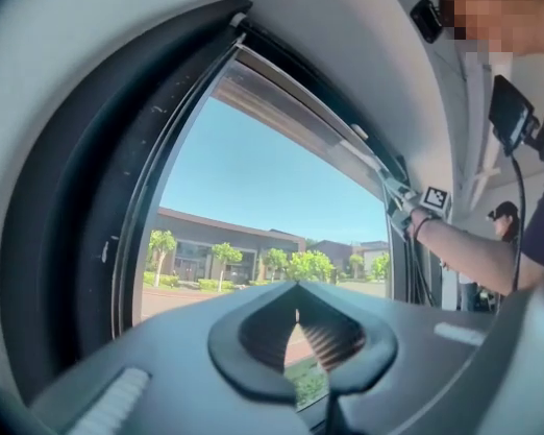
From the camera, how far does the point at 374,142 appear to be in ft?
1.32

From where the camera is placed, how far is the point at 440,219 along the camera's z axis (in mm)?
244

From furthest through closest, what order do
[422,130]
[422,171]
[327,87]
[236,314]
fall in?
[422,171]
[422,130]
[327,87]
[236,314]

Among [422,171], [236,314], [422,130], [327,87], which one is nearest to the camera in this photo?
[236,314]

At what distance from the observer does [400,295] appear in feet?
1.52

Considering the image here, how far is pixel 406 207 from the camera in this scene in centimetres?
30.9

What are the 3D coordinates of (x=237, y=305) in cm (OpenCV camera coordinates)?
(-1.8, 4.4, 7.6)

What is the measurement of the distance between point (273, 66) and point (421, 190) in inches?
48.74

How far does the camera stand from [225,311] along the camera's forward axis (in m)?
0.07

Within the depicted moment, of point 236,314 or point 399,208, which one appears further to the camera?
point 399,208

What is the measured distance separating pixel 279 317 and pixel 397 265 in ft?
2.17

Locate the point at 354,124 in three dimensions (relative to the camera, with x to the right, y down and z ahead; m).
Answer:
(0.222, -0.256, 0.353)

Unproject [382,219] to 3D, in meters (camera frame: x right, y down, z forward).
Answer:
(0.468, 0.014, 0.571)

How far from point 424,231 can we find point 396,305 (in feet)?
1.13

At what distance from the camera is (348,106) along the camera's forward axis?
0.32m

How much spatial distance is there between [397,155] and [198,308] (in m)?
0.91

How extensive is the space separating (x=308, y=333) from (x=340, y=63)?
1.882 ft

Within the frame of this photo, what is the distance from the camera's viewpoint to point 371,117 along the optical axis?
1.465ft

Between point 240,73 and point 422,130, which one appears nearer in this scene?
point 240,73

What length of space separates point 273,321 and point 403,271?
0.67 m

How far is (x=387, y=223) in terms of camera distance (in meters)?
0.58

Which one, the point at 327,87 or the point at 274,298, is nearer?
the point at 274,298

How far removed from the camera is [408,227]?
311mm
